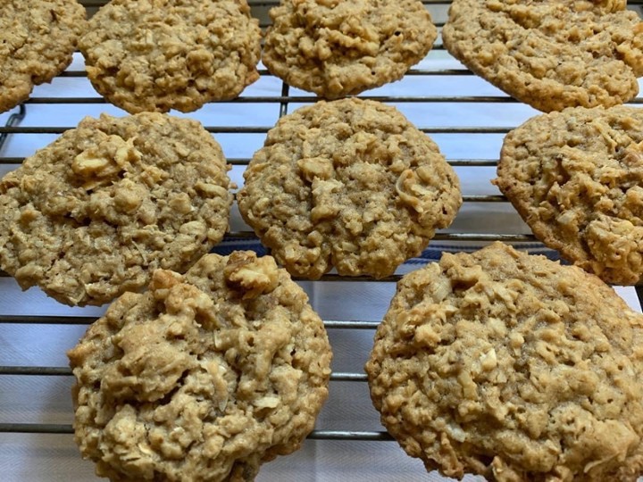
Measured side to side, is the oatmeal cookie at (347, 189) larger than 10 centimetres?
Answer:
No
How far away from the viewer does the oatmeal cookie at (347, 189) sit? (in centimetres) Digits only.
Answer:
29.4
